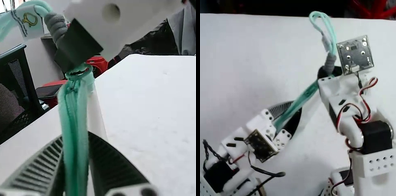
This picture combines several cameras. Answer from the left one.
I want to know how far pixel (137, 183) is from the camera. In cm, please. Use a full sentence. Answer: Pixel (137, 183) appears at a camera distance of 8.2 centimeters.
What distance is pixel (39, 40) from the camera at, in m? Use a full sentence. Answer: The distance between the lens and pixel (39, 40) is 2.304 meters.
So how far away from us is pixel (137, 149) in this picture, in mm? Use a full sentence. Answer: Relative to the camera, pixel (137, 149) sits at a depth of 351 millimeters.
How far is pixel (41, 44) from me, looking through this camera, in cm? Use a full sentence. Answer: In this image, the depth of pixel (41, 44) is roughly 234.0 centimeters.
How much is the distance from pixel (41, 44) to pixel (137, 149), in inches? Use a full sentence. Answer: Between pixel (41, 44) and pixel (137, 149), the distance is 89.8 inches.
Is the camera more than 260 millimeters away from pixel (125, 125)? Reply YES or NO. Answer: YES.
